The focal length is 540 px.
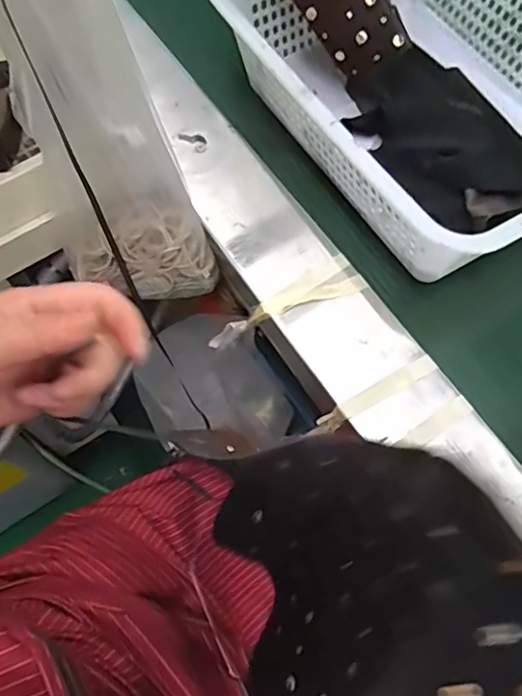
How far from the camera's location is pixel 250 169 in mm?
527

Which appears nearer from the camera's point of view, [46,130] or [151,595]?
[46,130]

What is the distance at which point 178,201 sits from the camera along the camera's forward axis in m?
0.481

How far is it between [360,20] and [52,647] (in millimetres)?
574

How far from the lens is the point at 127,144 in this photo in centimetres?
43.7

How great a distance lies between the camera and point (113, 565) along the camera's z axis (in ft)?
1.531

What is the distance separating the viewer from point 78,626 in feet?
1.175

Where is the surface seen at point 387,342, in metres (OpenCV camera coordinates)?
(0.102, -0.003, 0.448)

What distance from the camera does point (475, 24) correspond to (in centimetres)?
61.4

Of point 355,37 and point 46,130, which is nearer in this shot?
point 46,130

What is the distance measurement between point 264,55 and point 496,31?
0.928ft

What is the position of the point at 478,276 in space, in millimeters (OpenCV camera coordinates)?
(208, -67, 536)

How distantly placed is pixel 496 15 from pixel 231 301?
1.332ft

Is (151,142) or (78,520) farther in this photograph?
(78,520)

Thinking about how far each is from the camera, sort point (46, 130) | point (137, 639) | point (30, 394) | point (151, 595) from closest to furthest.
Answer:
point (30, 394) → point (137, 639) → point (46, 130) → point (151, 595)

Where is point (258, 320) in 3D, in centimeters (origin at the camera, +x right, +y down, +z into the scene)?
(-0.4, -2.2, 48.4)

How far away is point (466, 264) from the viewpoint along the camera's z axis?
1.659 feet

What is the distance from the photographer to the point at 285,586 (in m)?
0.384

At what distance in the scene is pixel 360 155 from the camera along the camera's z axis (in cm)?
45.5

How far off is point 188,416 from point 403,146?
0.412m

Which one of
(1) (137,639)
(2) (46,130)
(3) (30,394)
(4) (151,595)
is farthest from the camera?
(4) (151,595)

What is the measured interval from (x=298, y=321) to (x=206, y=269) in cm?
10.6

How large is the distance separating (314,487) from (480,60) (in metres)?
0.576
